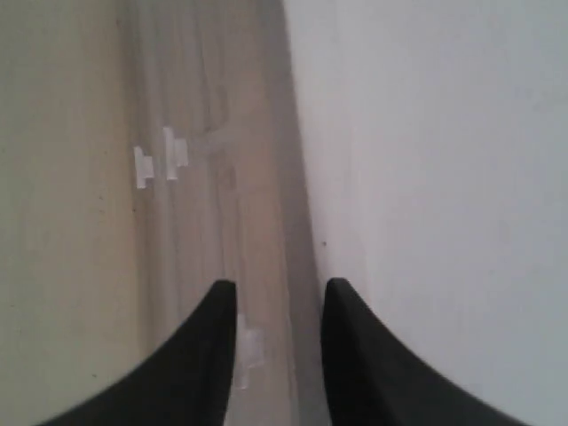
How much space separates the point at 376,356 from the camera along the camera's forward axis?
3.19 inches

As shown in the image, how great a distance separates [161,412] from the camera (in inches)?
2.39

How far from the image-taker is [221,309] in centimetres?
9.8

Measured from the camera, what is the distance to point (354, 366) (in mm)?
77

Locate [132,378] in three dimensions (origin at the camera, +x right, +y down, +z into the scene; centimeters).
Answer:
(-2.4, 3.0, 7.2)

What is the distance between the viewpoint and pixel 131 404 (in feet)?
0.206

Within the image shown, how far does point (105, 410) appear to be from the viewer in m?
0.061

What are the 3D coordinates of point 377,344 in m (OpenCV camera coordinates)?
(0.019, 0.029, 0.086)

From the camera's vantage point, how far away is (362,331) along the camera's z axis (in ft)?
0.299

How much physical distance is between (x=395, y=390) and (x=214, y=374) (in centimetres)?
3.2

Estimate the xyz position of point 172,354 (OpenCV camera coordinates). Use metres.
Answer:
(-0.020, 0.029, 0.079)

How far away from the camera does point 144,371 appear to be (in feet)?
0.243

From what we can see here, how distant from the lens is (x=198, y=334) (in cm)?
8.7
